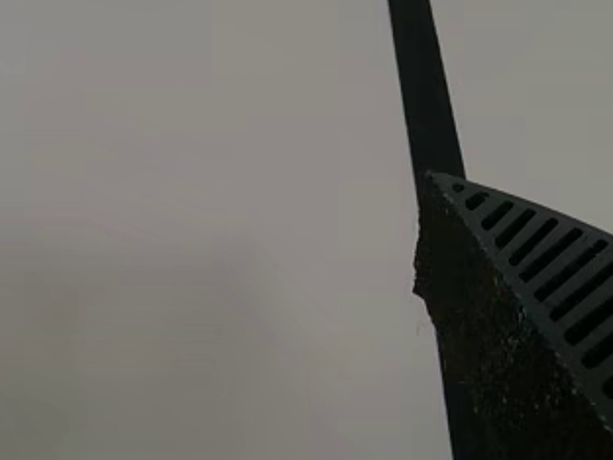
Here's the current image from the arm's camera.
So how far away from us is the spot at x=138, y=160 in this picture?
0.362 meters
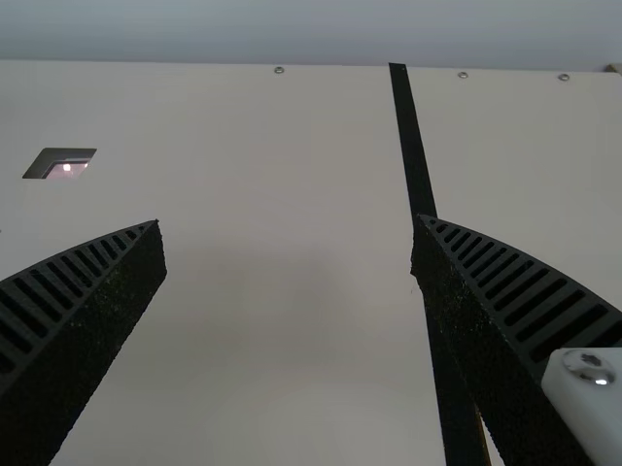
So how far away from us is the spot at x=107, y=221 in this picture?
0.360 meters
